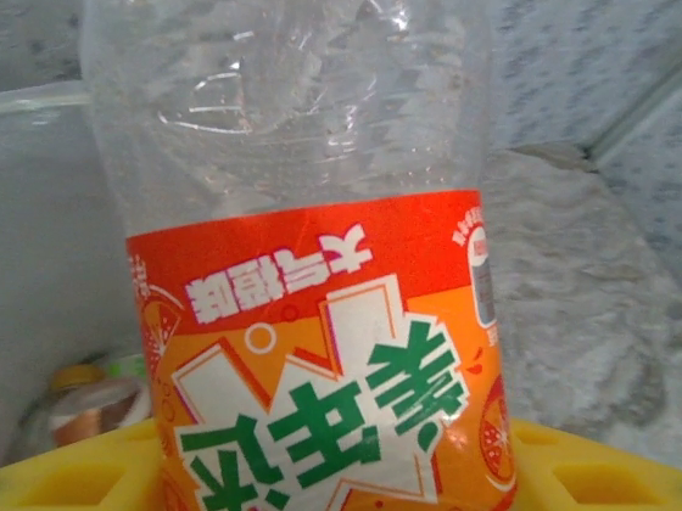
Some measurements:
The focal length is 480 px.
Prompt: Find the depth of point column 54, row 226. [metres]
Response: 0.249 m

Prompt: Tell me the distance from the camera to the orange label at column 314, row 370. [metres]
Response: 0.051 m

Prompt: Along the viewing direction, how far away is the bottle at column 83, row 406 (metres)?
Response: 0.278 m

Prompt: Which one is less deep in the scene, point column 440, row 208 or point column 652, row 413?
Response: Point column 440, row 208

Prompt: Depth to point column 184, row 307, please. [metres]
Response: 0.054 m

